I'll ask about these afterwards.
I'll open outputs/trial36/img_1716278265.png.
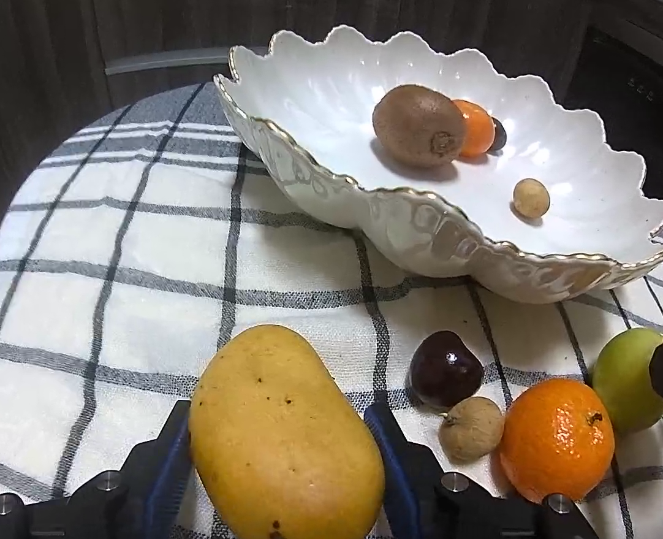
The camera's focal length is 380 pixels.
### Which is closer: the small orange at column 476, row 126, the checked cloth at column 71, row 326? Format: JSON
{"result": "checked cloth"}

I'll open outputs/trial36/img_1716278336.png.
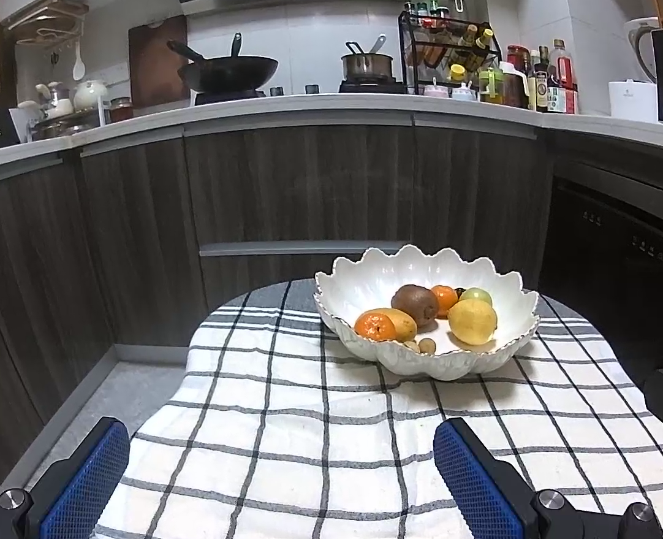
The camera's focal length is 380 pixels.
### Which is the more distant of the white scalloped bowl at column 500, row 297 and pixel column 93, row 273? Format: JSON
{"result": "pixel column 93, row 273"}

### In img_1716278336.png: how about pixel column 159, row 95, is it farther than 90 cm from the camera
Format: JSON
{"result": true}

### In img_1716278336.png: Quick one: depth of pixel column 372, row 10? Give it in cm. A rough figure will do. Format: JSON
{"result_cm": 123}

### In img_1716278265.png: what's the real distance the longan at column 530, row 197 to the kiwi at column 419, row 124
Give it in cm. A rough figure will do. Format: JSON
{"result_cm": 8}

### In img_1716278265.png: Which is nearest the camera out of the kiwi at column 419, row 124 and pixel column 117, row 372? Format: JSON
{"result": "pixel column 117, row 372"}

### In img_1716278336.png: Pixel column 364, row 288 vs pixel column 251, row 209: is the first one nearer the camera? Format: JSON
{"result": true}

